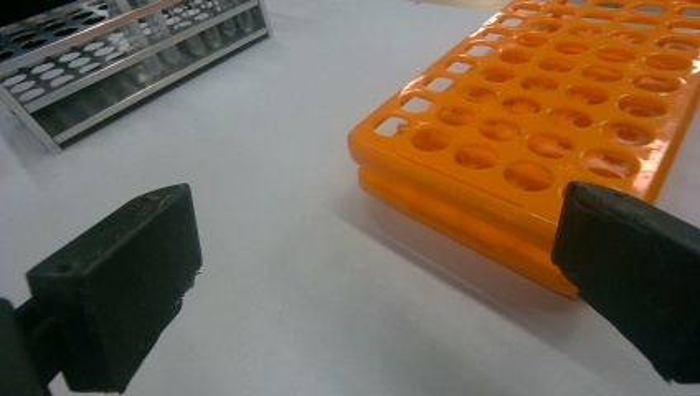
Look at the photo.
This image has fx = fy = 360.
Q: Now determine: the spot at pixel [681, 71] or the spot at pixel [40, 144], which is farther from the camera? Answer in JSON.
A: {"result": "spot at pixel [40, 144]"}
Q: How far away from the viewer does the orange rack seen at [562, 106] sit, in centimetres? Roughly is fine. Answer in JSON.
A: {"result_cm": 17}
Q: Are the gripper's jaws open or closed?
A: Open.
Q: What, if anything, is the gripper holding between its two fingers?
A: The gripper is holding nothing between its fingers.
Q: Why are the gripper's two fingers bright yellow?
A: They are not yellow; they are black.
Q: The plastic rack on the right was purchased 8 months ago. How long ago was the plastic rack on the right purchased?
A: 8 months ago.
Q: How much is the distance from the spot at pixel [494, 33] to the spot at pixel [522, 164], in centimetres? Roughly is fine. Answer in JSON.
A: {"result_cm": 13}
